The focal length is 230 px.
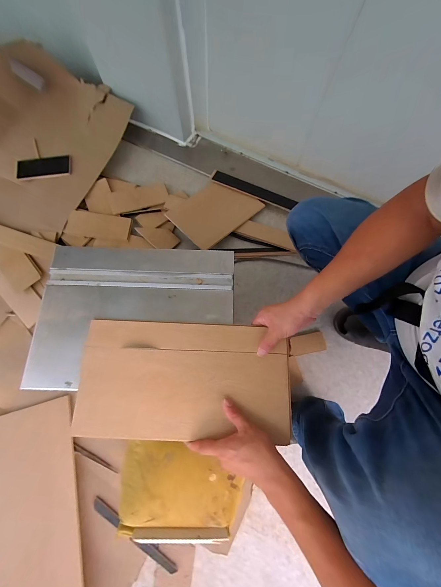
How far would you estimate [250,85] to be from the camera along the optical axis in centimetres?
66.7

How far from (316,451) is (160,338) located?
1.137 feet

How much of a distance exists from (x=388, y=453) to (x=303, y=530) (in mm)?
156

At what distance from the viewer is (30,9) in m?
0.757

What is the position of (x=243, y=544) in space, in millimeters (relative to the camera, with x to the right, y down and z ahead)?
(59, 661, 617)

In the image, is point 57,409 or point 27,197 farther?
point 27,197

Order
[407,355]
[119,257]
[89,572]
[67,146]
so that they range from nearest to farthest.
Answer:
[407,355], [119,257], [89,572], [67,146]

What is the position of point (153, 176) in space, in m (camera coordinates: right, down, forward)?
(-0.287, -0.501, 1.004)

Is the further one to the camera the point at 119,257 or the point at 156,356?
the point at 119,257

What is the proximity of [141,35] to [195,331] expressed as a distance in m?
0.942

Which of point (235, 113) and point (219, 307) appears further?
point (235, 113)

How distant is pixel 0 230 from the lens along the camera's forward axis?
80.6 centimetres

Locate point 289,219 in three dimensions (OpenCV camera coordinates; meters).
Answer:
(0.185, -0.198, 0.630)

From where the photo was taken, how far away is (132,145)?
98.4 cm

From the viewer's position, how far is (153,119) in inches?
40.50

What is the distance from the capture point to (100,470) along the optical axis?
65.6 centimetres

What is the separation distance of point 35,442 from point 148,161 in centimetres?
106.3

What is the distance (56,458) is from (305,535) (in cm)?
71.4

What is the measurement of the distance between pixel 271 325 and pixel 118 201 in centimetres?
74.2

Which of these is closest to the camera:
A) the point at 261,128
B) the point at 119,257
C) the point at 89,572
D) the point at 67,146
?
the point at 119,257

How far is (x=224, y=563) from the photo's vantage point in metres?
0.612

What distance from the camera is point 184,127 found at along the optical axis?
101.1 centimetres

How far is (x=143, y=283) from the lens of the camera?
1.675 feet
